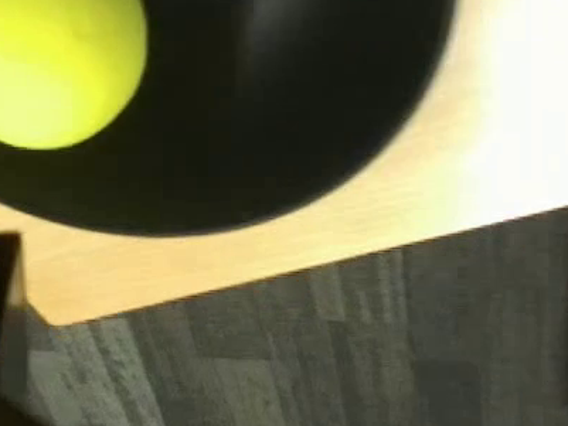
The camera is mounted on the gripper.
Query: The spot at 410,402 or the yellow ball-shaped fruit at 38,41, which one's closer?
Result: the yellow ball-shaped fruit at 38,41
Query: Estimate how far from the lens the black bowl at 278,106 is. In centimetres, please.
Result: 29.3 cm
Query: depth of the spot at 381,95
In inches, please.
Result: 10.2 in
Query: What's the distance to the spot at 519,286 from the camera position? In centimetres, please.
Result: 129.0 cm
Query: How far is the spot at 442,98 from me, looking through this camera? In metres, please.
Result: 0.326 m
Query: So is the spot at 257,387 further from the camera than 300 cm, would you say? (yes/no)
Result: no
